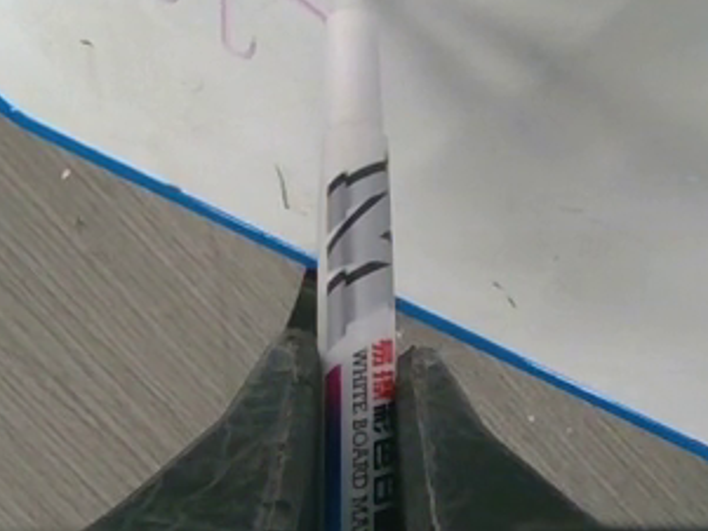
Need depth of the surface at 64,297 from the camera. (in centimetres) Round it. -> ~30 centimetres
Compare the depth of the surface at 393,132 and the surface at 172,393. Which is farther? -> the surface at 172,393
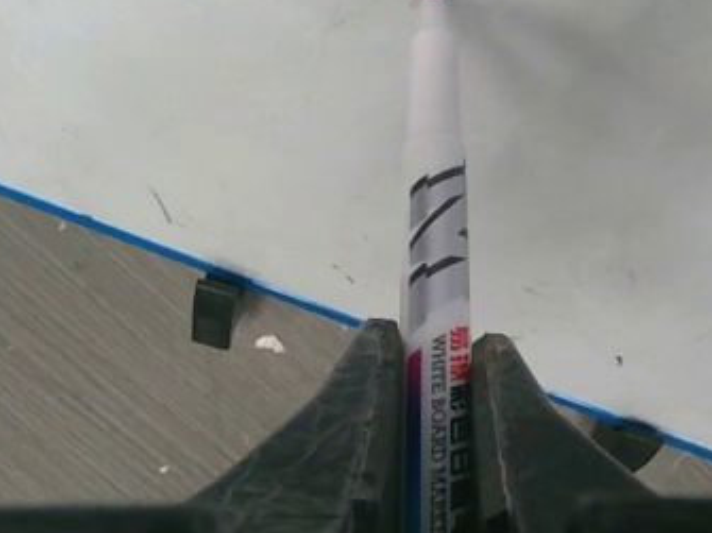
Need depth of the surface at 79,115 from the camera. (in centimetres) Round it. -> ~26 centimetres
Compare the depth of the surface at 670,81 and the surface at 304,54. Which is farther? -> the surface at 304,54
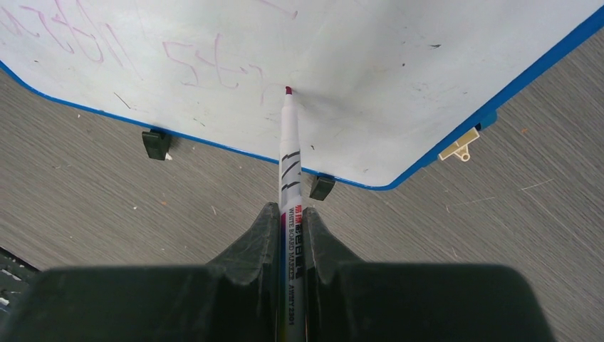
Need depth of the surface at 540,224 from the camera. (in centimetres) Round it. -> ~29 centimetres
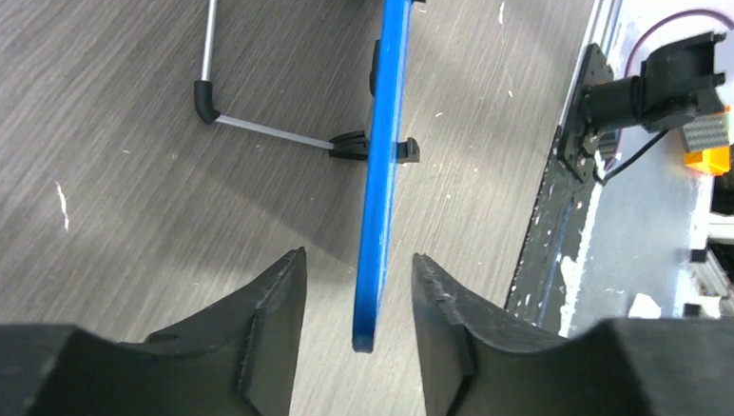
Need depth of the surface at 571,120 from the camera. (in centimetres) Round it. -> ~52 centimetres
